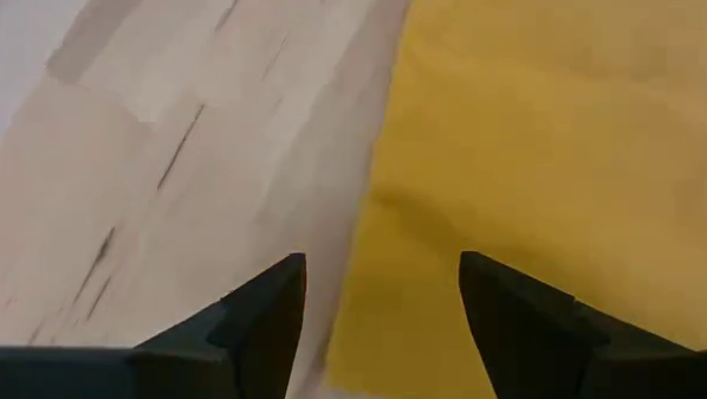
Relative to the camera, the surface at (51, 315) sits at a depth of 117 millimeters.
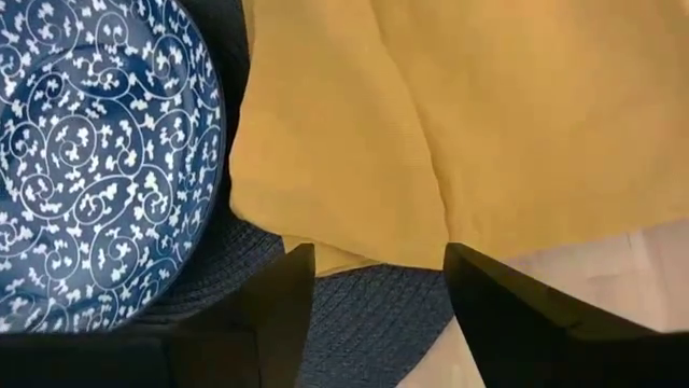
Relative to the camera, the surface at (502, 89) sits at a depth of 165 millimeters.
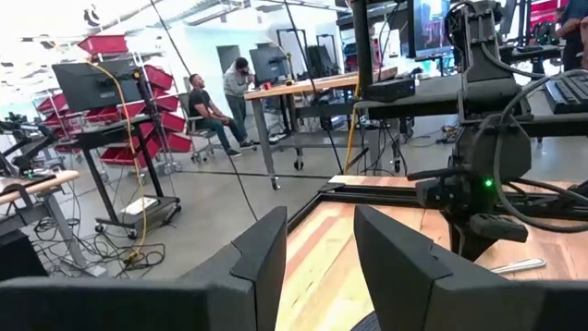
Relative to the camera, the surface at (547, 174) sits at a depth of 2359 millimeters.
